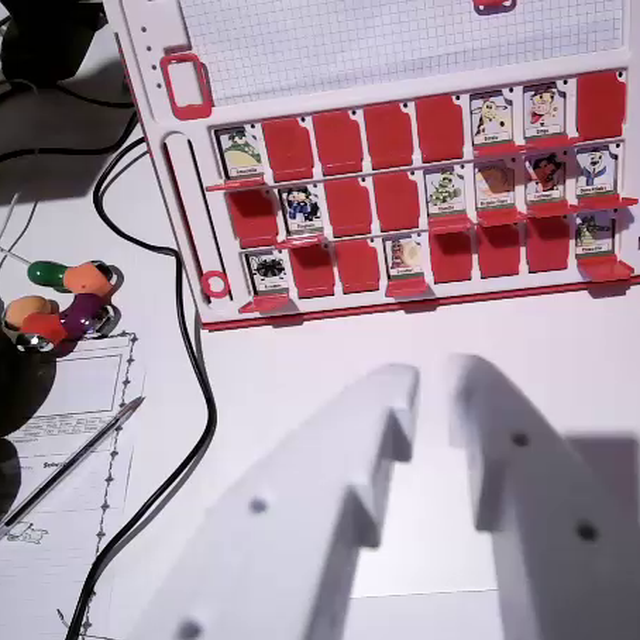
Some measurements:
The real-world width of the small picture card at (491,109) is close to twenty-four millimetres.
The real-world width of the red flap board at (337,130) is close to twenty-seven millimetres.
